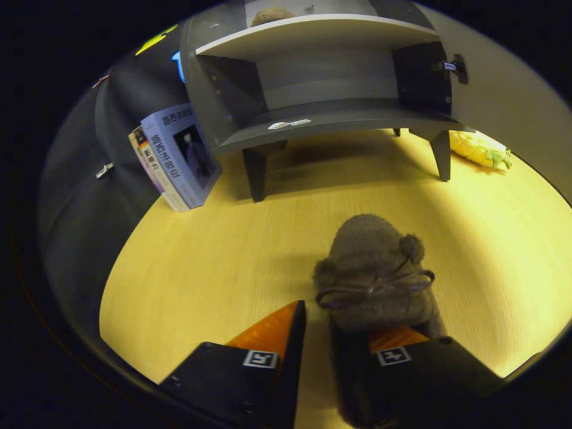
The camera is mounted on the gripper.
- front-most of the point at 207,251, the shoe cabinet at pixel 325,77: The point at 207,251.
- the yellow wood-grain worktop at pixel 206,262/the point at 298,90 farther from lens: The point at 298,90.
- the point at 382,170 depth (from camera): 11.3 in.
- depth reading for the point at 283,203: 11.5 in.
